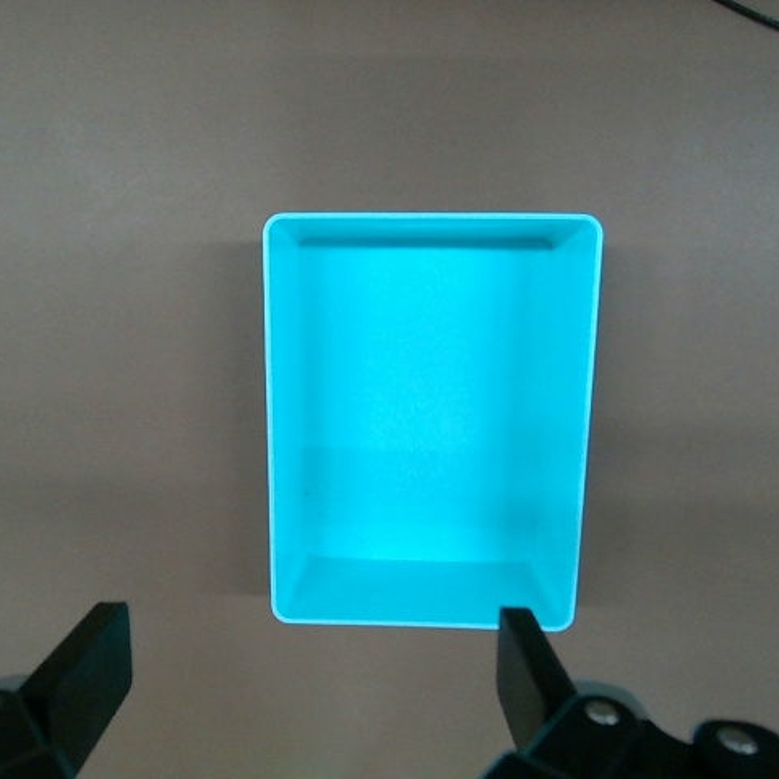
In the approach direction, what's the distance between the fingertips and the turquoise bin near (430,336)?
40.1 centimetres
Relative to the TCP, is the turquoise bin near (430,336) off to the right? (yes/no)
yes
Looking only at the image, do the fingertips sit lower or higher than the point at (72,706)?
higher
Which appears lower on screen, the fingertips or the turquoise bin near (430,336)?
the fingertips
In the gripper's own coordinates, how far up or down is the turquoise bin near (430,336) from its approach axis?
up 6.3 centimetres
